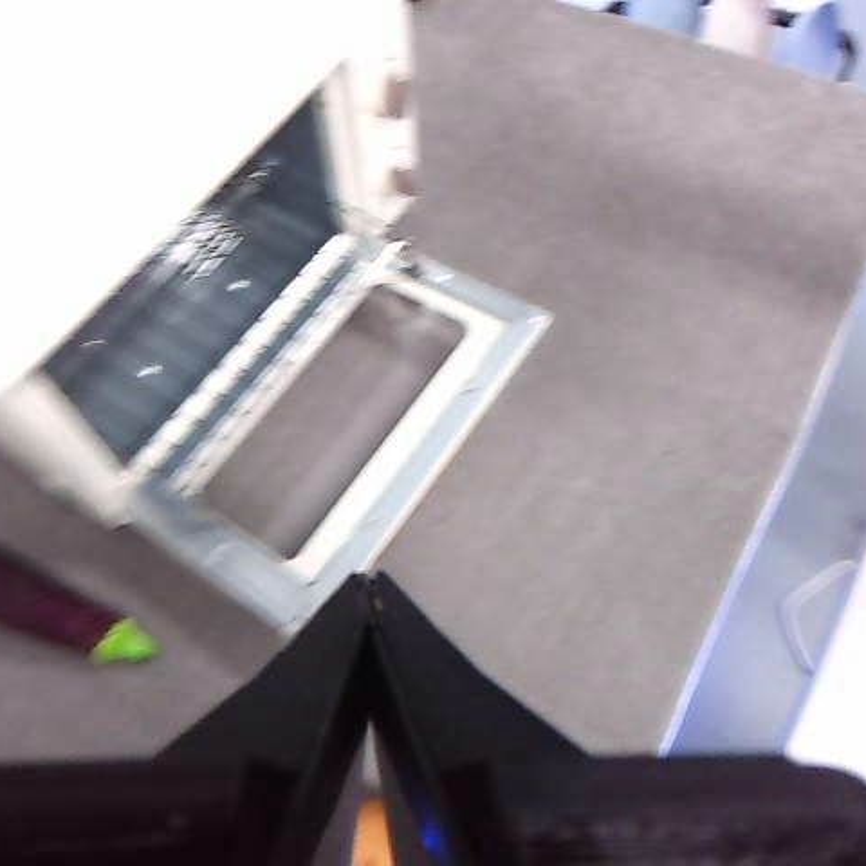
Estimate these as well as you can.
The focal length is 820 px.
Self-check: in my camera frame, up or down to aim at the oven at 100,237? Answer in a sentence. -> For the fingers to point right at the oven at 100,237, the wrist-cam view says move up.
Please report the distance between the lens and the oven at 100,237. In inches, please. Round it. Use a full sentence. -> The distance from the camera to the oven at 100,237 comes out to 17 in.
Q: lateral offset of the oven at 100,237 from the end effector's fingertips. In inches, please. Round it. Answer in a sentence. -> The arm's lateral step to align the jaws with the oven at 100,237 is 6 in to the left.
